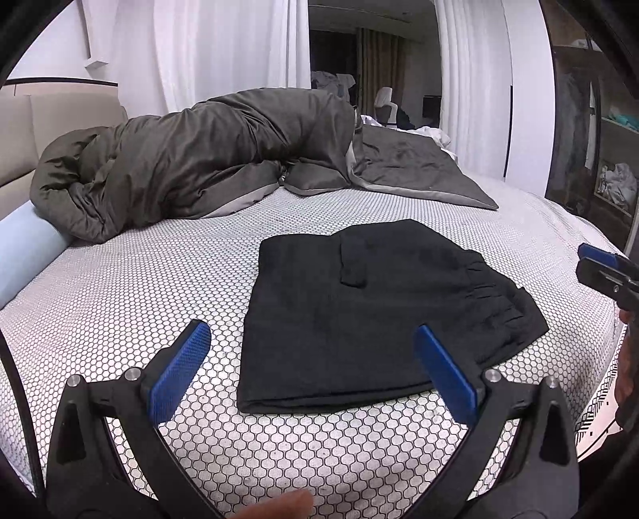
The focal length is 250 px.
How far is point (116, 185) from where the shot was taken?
562 millimetres
